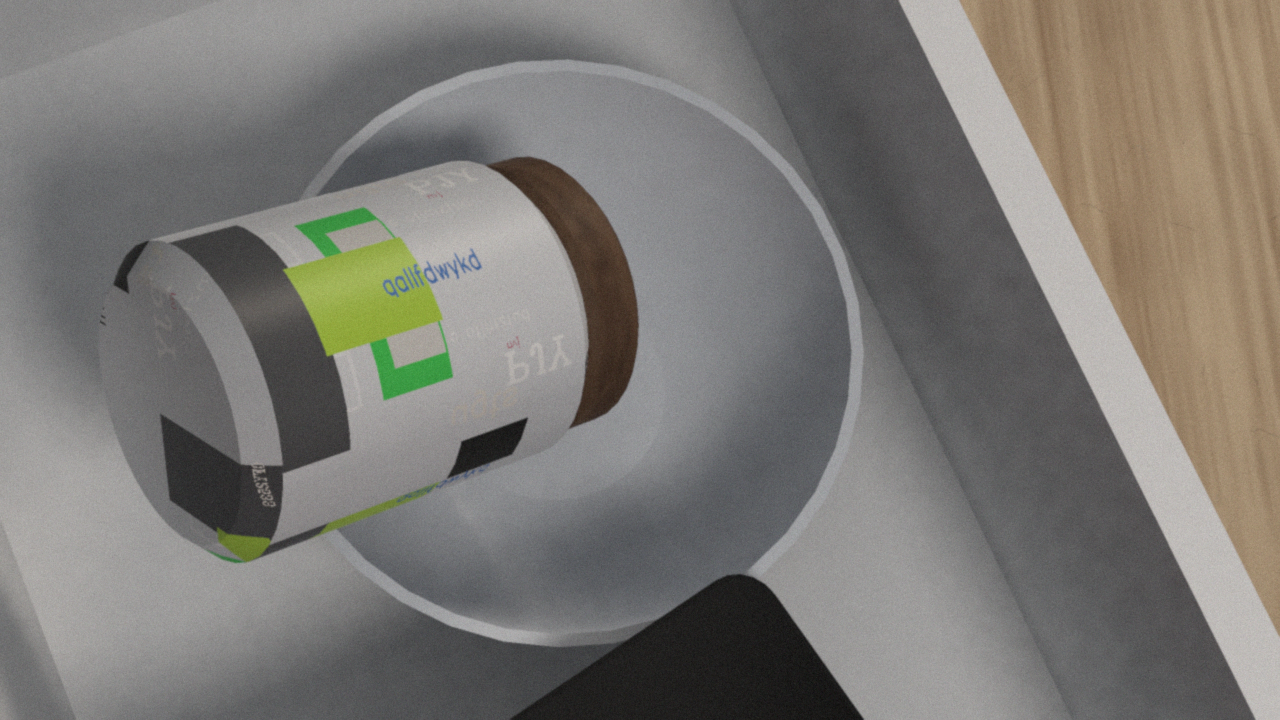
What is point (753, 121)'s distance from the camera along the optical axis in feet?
1.90

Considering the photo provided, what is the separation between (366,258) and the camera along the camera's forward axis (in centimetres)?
43.9

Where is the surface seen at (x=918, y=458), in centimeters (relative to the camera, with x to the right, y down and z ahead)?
(7.5, 2.6, 55.9)

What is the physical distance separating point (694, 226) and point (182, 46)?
0.493ft

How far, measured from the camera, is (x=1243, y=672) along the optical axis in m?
0.43

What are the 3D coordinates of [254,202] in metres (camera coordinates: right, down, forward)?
(-0.104, -0.042, 0.562)

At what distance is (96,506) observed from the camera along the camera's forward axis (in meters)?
0.54

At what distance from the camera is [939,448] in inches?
22.07

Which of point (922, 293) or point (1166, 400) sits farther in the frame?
point (1166, 400)

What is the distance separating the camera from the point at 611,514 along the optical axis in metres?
0.54

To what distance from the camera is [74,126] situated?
563mm

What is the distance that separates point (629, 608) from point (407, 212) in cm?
11.8

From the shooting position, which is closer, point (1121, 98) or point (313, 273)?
point (313, 273)

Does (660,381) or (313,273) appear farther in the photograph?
(660,381)

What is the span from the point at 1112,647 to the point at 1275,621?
8.7 centimetres

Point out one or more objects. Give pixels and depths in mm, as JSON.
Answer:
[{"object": "jar", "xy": [363, 348], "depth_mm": 429}]

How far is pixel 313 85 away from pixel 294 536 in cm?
17.5

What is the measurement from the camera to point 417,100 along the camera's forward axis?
1.692ft
